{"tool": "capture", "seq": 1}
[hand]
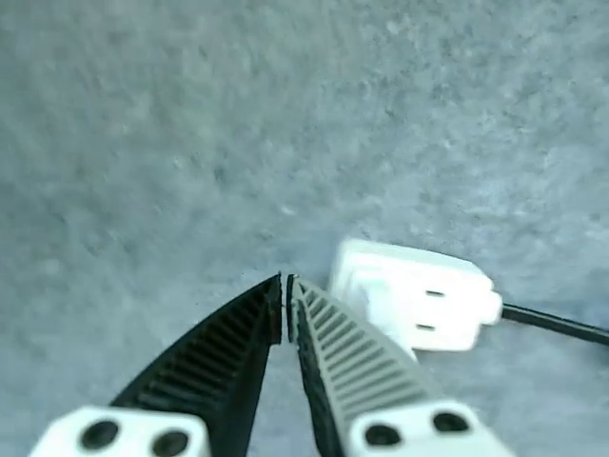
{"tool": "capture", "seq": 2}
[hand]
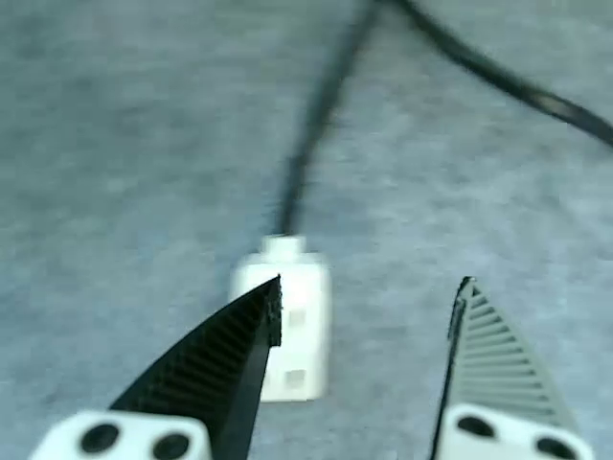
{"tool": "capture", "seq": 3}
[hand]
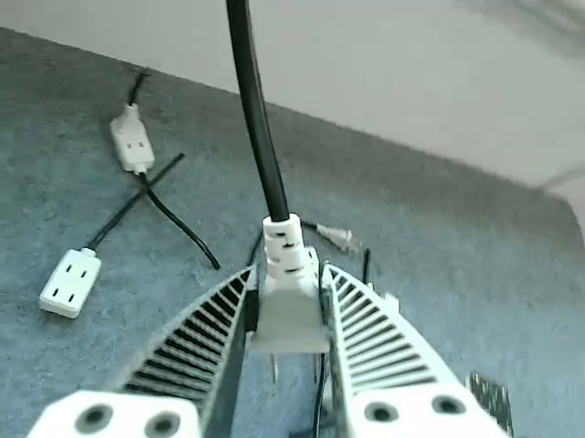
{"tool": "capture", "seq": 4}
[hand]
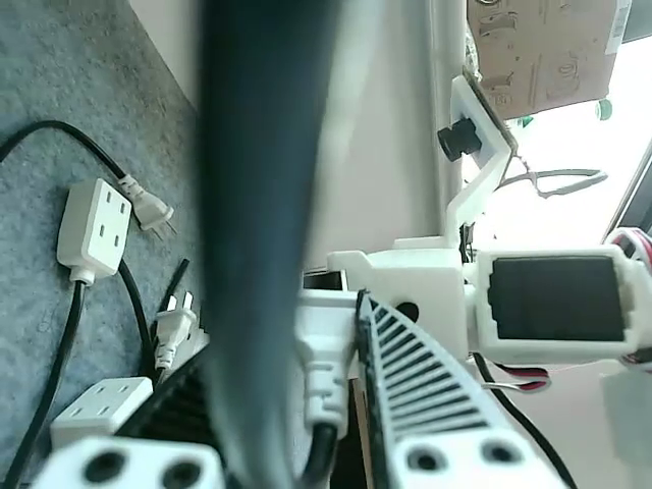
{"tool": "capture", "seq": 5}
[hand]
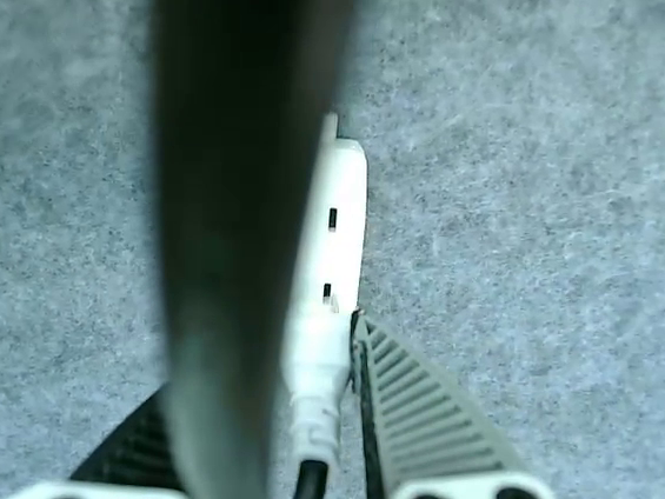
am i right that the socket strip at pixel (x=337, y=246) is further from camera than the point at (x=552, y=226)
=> no
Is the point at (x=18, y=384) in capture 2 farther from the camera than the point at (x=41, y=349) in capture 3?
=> no
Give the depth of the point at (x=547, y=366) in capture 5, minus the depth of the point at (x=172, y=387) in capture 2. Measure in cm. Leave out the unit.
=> 9.5
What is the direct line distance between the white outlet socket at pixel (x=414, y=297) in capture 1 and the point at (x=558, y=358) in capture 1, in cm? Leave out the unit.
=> 6.8
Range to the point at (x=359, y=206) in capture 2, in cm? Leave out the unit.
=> 15.2
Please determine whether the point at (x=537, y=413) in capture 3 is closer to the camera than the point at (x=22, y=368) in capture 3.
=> no
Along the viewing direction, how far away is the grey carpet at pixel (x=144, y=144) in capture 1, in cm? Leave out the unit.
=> 15.5
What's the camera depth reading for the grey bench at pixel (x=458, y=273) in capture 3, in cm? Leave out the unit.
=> 52.9
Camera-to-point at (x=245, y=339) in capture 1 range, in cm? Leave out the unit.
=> 10.4
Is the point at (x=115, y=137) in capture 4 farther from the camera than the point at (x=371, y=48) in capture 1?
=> yes
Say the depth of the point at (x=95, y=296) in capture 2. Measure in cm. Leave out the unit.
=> 16.7
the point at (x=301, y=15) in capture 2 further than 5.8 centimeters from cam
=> yes
